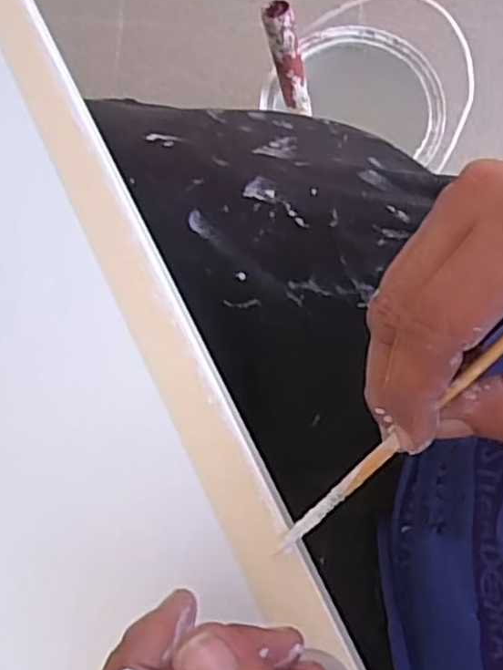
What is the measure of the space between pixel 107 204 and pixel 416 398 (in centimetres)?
19.9

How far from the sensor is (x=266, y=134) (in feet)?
1.322

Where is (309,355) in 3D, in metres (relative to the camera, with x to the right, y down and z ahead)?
(0.032, 0.011, 0.374)

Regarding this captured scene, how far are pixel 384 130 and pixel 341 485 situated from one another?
579 mm

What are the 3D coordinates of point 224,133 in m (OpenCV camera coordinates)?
(-0.015, -0.117, 0.396)

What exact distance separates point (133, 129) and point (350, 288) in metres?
0.152

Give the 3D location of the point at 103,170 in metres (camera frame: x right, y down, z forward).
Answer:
(-0.075, -0.084, 0.356)

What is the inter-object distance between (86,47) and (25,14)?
49.1 cm

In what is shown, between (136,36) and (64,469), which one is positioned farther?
(136,36)

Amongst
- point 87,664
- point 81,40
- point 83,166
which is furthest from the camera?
point 81,40

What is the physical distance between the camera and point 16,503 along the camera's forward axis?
51.3 cm

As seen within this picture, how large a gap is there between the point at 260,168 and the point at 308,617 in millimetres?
231

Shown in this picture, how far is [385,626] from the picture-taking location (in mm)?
343

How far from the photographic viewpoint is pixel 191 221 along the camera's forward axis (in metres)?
0.375

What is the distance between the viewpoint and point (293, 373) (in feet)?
1.228

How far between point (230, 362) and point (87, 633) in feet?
0.833

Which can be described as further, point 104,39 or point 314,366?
point 104,39

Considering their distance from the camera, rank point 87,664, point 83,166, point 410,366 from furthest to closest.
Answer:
point 87,664, point 83,166, point 410,366

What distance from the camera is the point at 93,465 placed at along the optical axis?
54.4cm

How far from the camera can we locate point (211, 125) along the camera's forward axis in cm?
40.0

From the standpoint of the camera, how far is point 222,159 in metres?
0.380

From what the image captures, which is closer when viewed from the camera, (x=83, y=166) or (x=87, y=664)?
(x=83, y=166)

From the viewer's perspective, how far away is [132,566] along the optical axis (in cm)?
53.1
